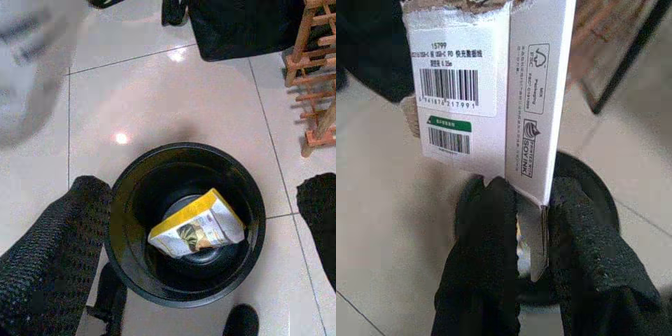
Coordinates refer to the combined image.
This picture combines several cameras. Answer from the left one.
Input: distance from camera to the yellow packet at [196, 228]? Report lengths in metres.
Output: About 0.509 metres.
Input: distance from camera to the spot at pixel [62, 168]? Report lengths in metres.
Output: About 0.748 metres.
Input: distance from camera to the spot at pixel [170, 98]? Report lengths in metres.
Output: About 0.743 metres.
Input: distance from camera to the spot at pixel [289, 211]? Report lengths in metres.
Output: About 0.594 metres.
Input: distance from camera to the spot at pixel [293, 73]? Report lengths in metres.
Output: About 0.641 metres.
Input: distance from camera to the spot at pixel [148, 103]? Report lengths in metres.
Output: About 0.754 metres.
